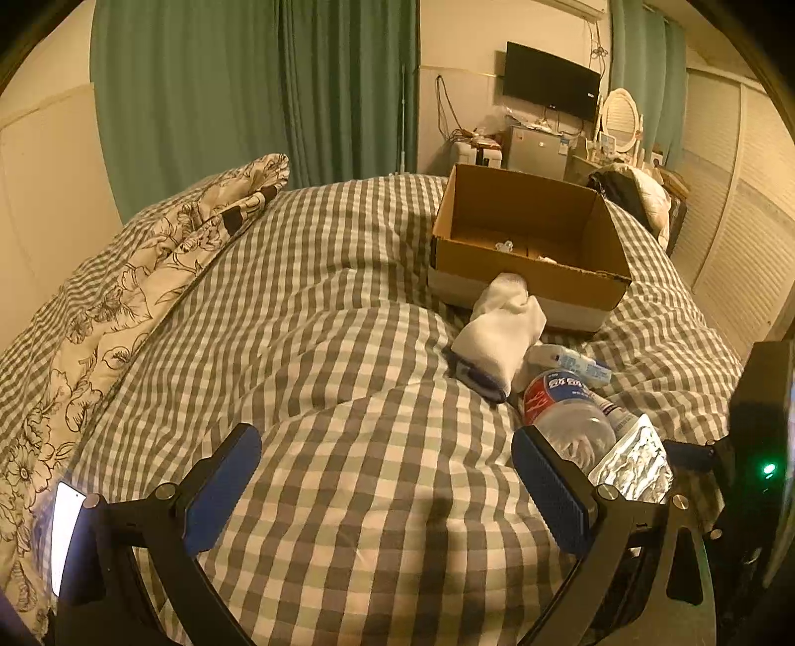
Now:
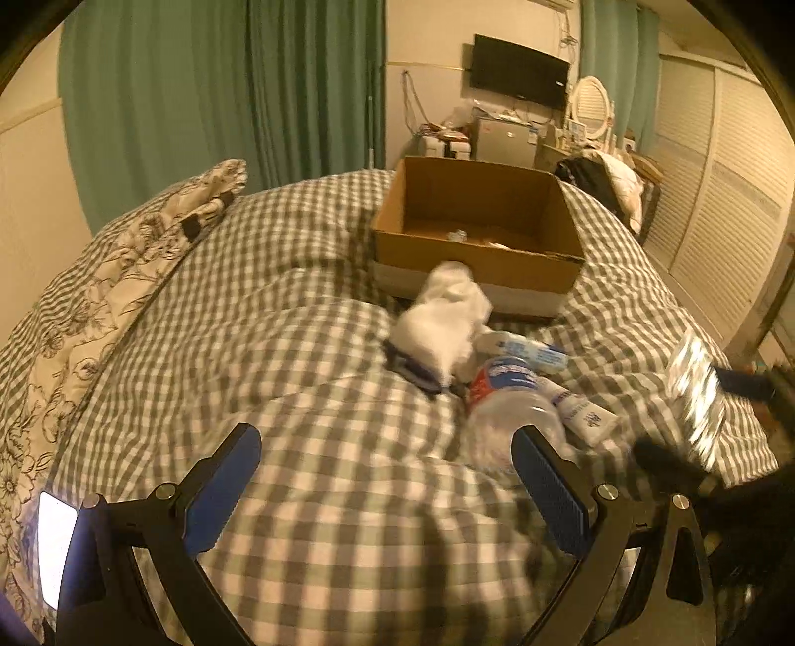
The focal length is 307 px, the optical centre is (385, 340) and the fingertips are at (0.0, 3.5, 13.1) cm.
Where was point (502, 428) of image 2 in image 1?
[557, 437]
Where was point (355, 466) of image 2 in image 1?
[434, 473]
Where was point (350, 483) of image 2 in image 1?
[430, 490]
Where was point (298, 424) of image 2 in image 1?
[372, 429]
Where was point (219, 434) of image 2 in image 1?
[281, 435]
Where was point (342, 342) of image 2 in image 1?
[406, 347]
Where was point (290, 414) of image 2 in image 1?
[362, 419]
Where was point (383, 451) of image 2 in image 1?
[458, 459]
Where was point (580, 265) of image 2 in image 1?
[627, 284]
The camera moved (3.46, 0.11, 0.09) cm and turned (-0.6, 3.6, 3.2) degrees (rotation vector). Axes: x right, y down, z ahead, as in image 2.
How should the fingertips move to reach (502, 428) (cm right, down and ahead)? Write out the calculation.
Same point in image 1: (557, 437)
Lens distortion: too large to triangulate
Estimated depth ≈ 17.6 cm
Right of the camera ≈ 7.3 cm
Down from the camera ≈ 5.5 cm
Offset = (right, down, depth) - fingertips = (7.3, 5.5, 17.6) - (0.0, 3.5, 13.1) = (7.3, 2.0, 4.5) cm
If I closed now, would that point be between the fingertips? no
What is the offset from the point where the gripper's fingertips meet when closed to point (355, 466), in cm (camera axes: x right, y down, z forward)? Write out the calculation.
Same point in image 1: (434, 473)
Lens distortion: too large to triangulate
Estimated depth ≈ 14.5 cm
Right of the camera ≈ -1.5 cm
Down from the camera ≈ 6.4 cm
Offset = (right, down, depth) - fingertips = (-1.5, 6.4, 14.5) - (0.0, 3.5, 13.1) = (-1.5, 2.9, 1.4) cm
If I closed now, would that point be between the fingertips? no
